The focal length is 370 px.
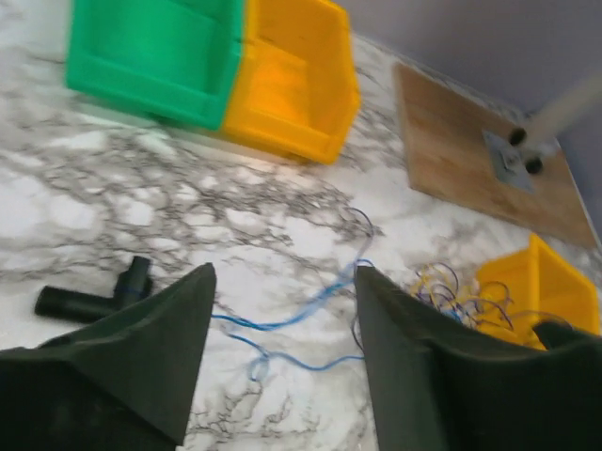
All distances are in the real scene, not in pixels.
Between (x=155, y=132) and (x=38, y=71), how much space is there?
97 mm

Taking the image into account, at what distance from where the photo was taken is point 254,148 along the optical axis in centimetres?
37.2

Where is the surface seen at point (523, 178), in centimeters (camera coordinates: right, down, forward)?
(36.9, -8.6, 61.2)

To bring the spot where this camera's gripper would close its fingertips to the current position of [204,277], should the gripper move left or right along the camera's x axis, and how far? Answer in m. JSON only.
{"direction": "left", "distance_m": 0.027}

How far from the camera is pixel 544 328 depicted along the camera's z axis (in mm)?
307

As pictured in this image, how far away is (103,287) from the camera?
0.257 m

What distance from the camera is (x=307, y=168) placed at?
1.303 ft

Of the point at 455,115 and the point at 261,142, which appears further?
the point at 455,115

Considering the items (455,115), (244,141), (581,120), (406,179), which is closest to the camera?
(244,141)

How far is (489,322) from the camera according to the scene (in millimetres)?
412

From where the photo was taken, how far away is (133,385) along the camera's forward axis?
0.060 metres

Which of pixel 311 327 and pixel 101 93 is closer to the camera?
pixel 101 93

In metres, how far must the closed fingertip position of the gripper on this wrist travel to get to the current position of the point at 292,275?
0.189

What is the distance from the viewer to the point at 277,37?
430 millimetres

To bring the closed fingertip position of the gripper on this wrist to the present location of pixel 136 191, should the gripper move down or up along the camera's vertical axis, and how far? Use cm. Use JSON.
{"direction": "up", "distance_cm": 5.0}

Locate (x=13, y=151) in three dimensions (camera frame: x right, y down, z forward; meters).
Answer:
(-0.208, -0.056, 0.261)

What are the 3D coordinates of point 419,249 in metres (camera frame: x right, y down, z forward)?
(0.139, 0.023, 0.438)

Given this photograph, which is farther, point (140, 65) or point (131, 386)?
point (140, 65)

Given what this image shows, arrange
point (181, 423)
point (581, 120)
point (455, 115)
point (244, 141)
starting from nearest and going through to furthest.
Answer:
point (181, 423), point (244, 141), point (455, 115), point (581, 120)

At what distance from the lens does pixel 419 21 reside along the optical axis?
0.564m

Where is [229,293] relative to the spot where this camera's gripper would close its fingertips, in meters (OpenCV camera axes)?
(-0.020, 0.004, -0.017)

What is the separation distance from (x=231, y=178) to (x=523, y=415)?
33.0cm

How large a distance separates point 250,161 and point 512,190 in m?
0.441

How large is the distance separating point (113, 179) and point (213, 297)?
0.739 ft

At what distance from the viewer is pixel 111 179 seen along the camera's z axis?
0.947 feet

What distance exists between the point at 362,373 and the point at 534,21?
69.9 centimetres

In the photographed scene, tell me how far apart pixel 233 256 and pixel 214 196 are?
0.187 feet
